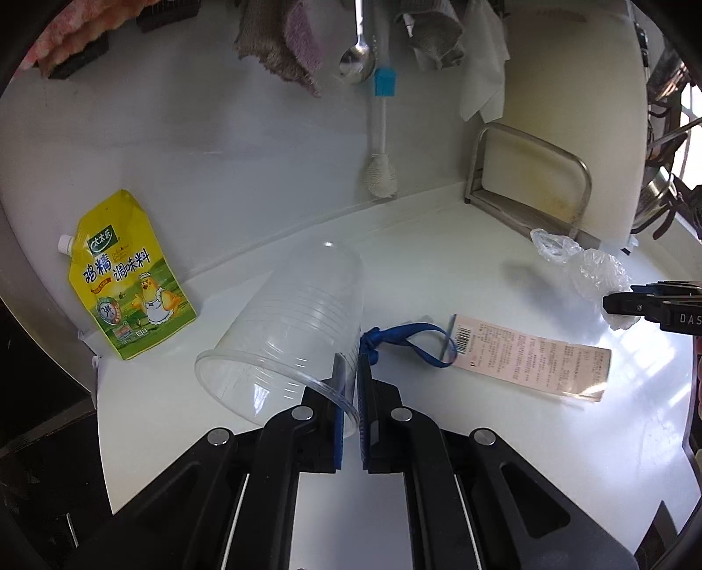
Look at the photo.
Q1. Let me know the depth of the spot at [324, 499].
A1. Around 6.3 inches.

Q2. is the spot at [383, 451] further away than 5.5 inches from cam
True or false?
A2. False.

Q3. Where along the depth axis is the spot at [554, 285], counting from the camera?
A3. Around 11.8 inches.

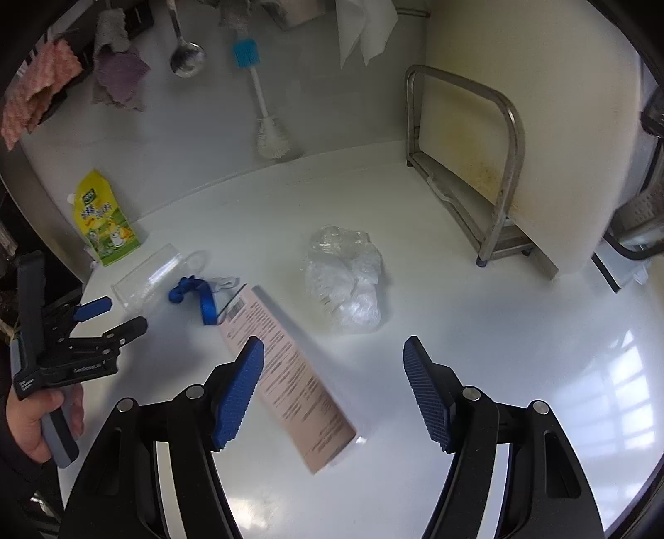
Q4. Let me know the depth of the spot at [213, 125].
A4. Around 11.0 inches.

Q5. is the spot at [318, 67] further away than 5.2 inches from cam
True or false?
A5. True.

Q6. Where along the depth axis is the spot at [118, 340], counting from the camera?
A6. Around 6.3 inches.

